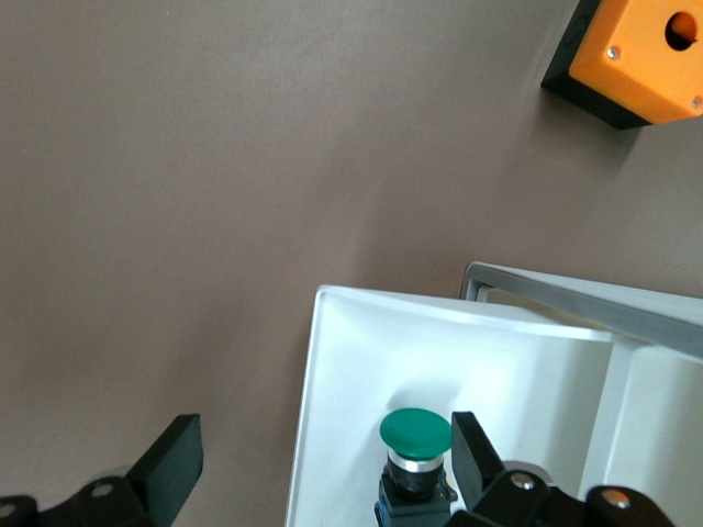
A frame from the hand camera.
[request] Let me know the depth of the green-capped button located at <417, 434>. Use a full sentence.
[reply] The green-capped button located at <417, 434> lies at roughly 215 mm from the camera.
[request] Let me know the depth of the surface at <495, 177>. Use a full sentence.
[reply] The surface at <495, 177> lies at roughly 308 mm from the camera.
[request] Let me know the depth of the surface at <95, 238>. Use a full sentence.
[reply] The surface at <95, 238> lies at roughly 278 mm from the camera.
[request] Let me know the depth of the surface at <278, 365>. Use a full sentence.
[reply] The surface at <278, 365> lies at roughly 309 mm from the camera.
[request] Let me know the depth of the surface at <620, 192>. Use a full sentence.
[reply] The surface at <620, 192> lies at roughly 323 mm from the camera.
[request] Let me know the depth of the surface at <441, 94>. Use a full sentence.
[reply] The surface at <441, 94> lies at roughly 294 mm from the camera.
